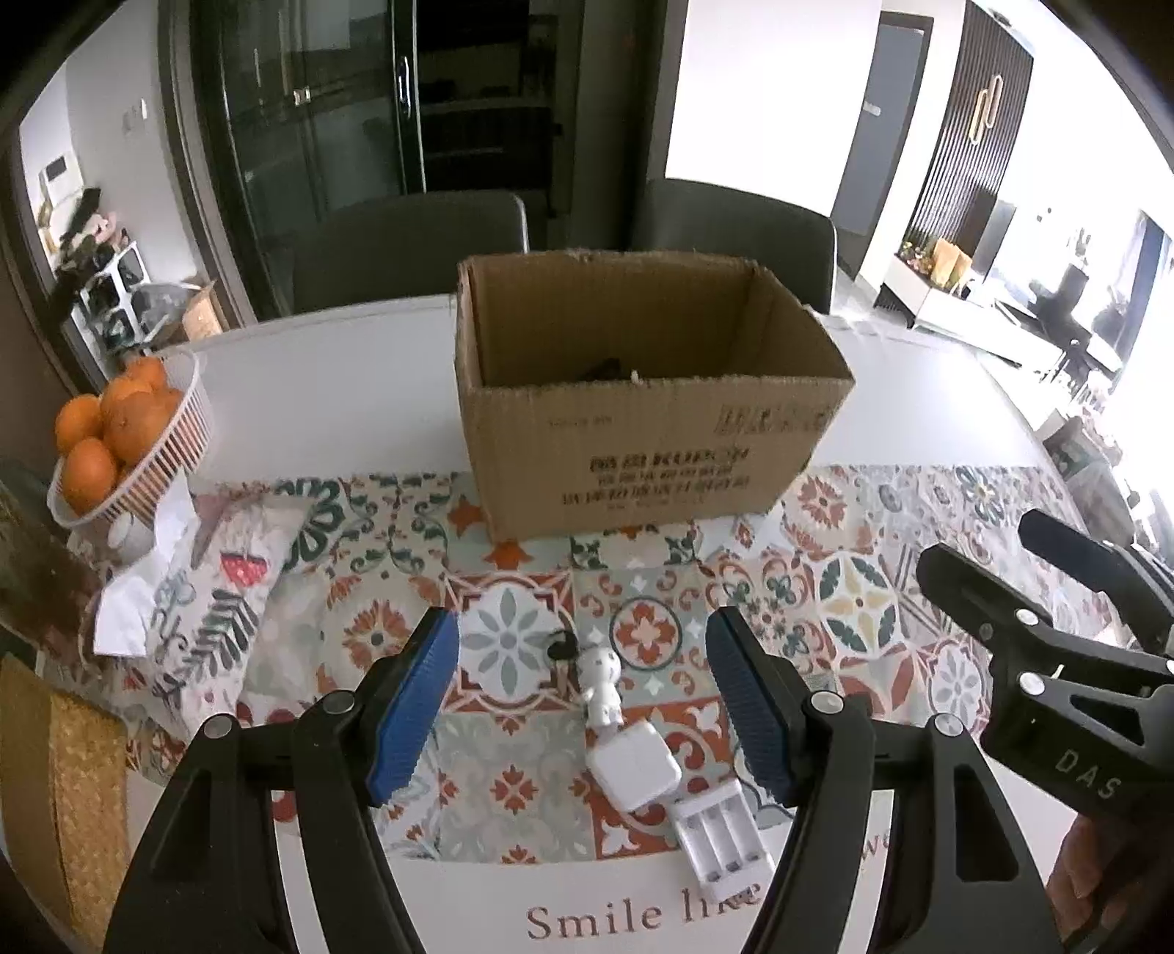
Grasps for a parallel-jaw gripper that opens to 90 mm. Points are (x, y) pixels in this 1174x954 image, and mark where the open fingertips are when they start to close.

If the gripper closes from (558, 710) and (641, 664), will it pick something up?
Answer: Yes

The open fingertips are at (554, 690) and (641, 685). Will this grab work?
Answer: Yes

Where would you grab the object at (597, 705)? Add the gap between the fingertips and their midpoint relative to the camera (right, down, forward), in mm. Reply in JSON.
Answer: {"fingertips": [[561, 691], [635, 688]], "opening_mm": 46, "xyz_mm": [10, 119, 264]}

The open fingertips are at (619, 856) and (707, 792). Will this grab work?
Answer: No

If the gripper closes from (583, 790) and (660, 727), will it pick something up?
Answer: Yes

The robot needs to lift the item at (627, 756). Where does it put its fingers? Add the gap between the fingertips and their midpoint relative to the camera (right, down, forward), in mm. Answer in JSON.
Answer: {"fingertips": [[580, 794], [674, 740]], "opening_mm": 66, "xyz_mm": [28, 161, 235]}

